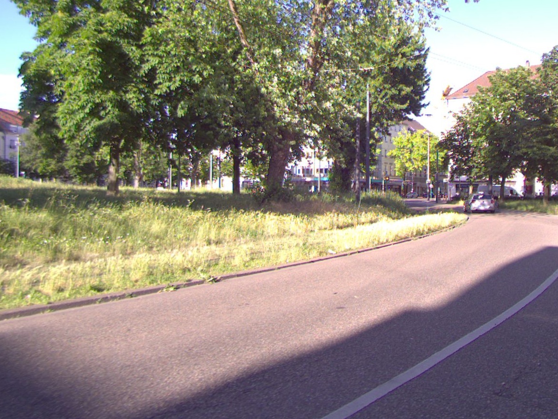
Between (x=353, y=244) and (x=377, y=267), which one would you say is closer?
(x=377, y=267)

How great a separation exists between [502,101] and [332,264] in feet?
133

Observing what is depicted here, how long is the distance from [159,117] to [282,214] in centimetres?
908

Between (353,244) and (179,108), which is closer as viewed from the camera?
(353,244)

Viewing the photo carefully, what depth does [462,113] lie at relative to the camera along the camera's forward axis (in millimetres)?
53858

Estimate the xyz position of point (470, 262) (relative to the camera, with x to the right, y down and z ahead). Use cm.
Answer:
(382, 101, 911)

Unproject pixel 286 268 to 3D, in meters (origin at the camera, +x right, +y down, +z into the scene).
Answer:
(0.17, 1.04, 8.83)

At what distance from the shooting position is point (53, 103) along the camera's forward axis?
23032 millimetres

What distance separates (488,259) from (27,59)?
23947mm

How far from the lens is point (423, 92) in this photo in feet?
165

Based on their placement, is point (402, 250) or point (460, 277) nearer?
point (460, 277)

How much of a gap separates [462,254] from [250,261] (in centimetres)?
464

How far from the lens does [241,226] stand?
14.7 meters

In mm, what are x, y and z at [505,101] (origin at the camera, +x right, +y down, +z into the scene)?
(21215, -9639, 42007)

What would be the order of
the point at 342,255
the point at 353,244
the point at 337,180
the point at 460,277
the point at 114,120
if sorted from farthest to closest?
the point at 337,180, the point at 114,120, the point at 353,244, the point at 342,255, the point at 460,277

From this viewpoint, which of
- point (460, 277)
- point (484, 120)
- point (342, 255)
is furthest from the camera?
point (484, 120)

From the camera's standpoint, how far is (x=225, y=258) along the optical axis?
9.50m

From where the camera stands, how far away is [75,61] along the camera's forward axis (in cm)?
2036

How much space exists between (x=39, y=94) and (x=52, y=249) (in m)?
19.4

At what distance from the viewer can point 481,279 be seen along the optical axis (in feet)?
24.5

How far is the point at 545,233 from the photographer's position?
14.8 meters

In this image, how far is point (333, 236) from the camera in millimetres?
12483

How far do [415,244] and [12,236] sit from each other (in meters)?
9.29
